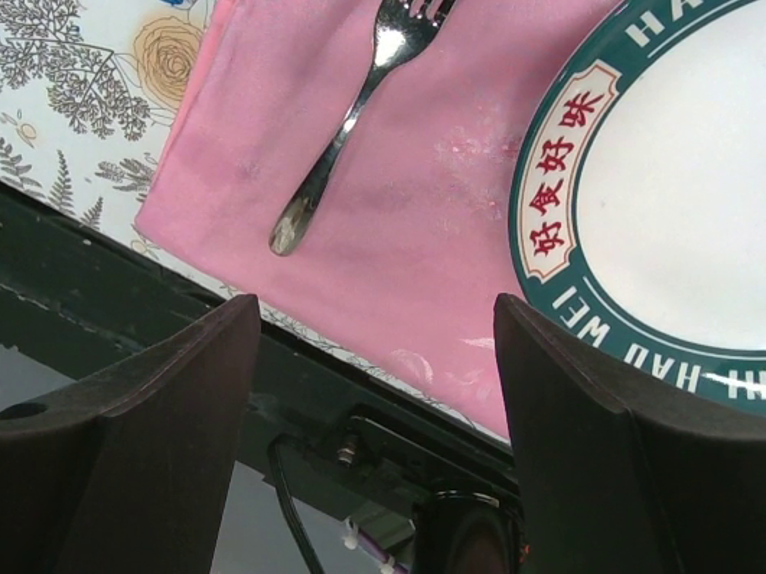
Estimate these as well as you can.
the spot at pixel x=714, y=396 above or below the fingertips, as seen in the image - Below.
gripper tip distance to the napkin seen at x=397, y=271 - 0.112 metres.
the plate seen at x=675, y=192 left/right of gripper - Right.
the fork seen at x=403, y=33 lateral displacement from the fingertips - Right 0.009 metres.
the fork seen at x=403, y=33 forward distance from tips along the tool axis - 0.103 metres.
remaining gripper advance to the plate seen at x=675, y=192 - 0.067 metres.
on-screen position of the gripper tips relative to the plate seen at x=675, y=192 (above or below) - Below.
